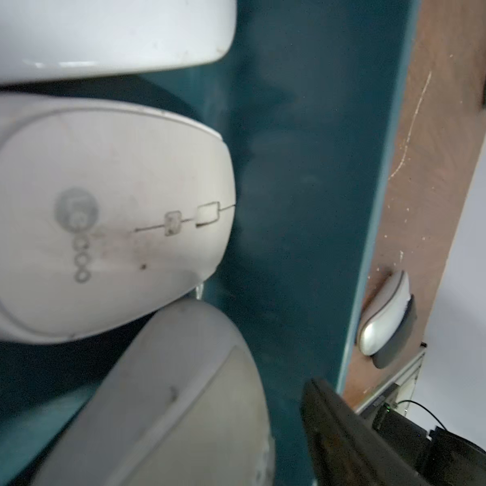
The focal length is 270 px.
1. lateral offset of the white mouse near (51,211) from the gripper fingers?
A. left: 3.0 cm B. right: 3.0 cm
A
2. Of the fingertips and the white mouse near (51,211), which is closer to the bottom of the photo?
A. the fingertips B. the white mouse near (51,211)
A
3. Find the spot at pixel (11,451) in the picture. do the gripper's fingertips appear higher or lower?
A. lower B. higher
B
